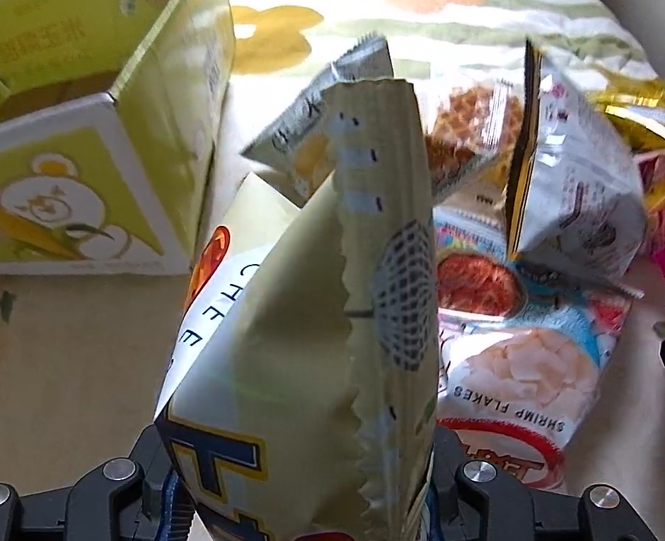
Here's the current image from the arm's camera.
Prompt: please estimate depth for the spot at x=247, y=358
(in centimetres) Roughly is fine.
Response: 6

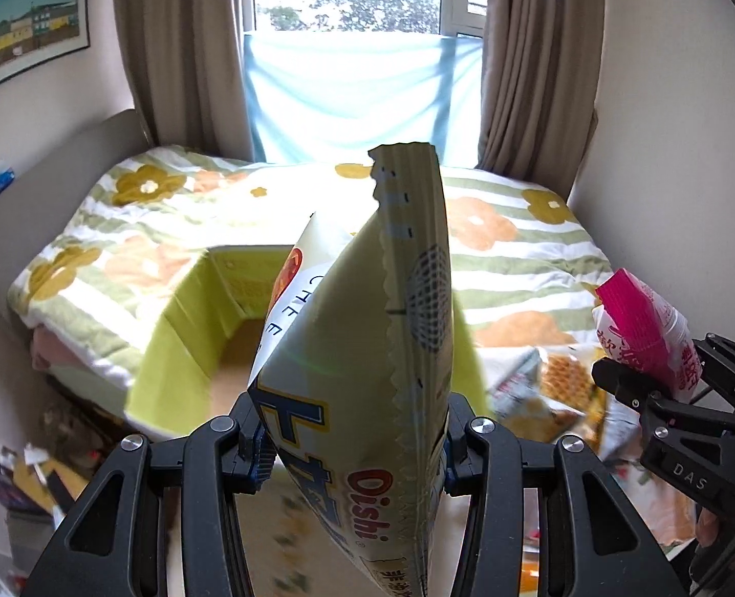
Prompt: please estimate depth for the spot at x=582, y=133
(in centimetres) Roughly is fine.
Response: 104

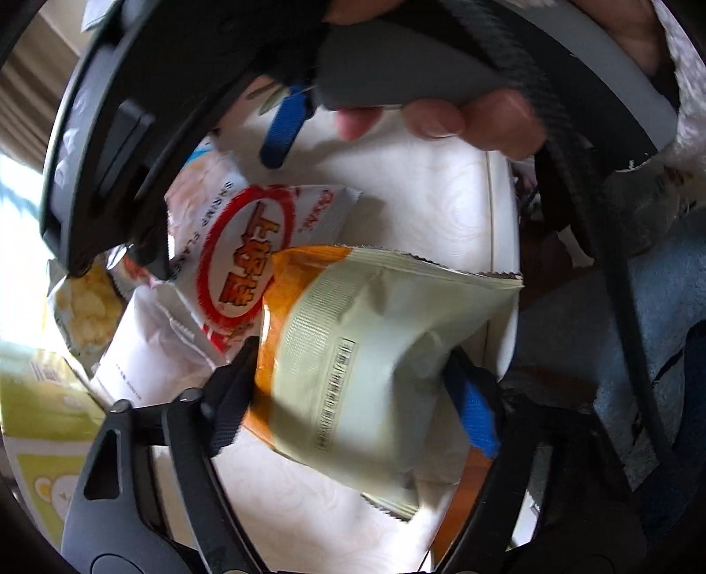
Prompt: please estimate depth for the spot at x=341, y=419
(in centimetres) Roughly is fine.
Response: 8

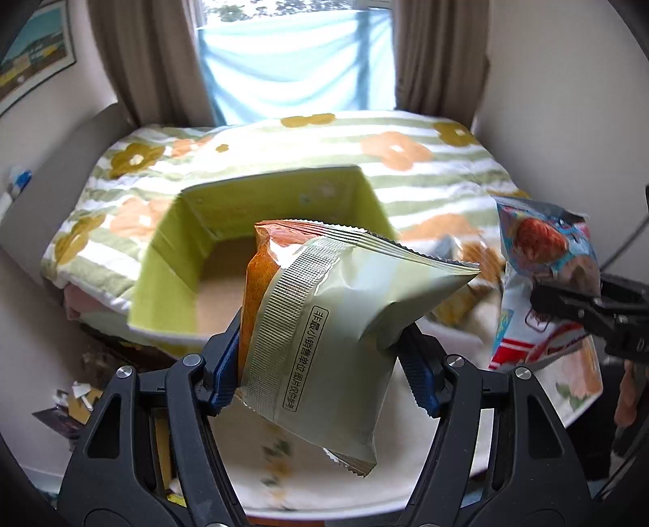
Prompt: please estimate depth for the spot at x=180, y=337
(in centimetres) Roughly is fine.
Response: 20

